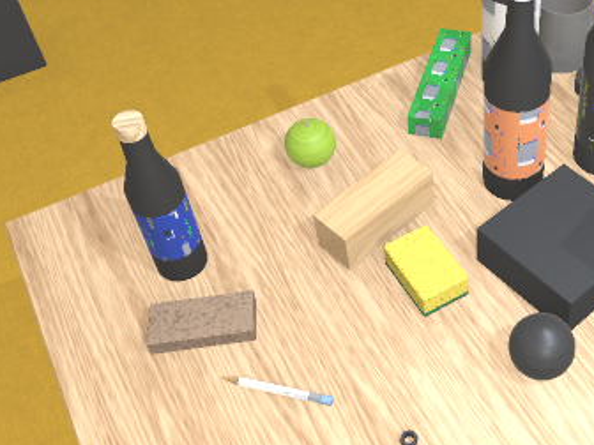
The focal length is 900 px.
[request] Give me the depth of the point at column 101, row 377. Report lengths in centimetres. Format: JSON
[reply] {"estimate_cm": 101.6}
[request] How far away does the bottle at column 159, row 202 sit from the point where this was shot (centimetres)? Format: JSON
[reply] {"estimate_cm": 98.0}
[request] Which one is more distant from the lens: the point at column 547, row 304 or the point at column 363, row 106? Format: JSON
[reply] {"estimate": "point at column 363, row 106"}
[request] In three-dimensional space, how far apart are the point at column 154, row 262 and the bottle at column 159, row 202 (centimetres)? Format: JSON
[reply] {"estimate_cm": 11.9}
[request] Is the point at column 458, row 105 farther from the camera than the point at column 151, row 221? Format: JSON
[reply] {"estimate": true}
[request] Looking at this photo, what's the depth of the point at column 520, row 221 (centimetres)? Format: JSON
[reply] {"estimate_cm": 98.7}
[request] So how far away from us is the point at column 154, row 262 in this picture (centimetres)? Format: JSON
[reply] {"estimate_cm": 107.7}
